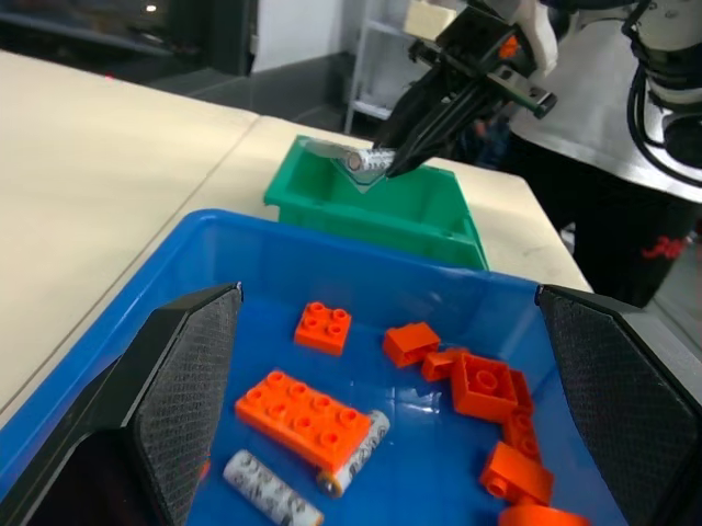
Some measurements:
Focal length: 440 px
The spot at pixel (171, 279): more than 0.3m from the lens or not?
=> Nope
In this image, is the spot at pixel (454, 185) over 0.19m away from the camera?
=> Yep
Which of the two, the spot at pixel (426, 273) or the spot at pixel (35, 422), is further from the camera?
=> spot at pixel (426, 273)
how far the spot at pixel (313, 401) from the spot at pixel (35, 422)
In metres, please.
=> 0.114
Can you tell how far the spot at pixel (318, 351) is from the camera, in metres?
=> 0.266
which of the spot at pixel (313, 401) and the spot at pixel (589, 413) does the camera see from farther away
=> spot at pixel (313, 401)
Determine the distance from the spot at pixel (426, 273) to the spot at pixel (454, 185). In metres, please.
=> 0.137
If you stretched a string from the spot at pixel (171, 279) straight to the spot at pixel (318, 351), how long would it be, in metres?
=> 0.096
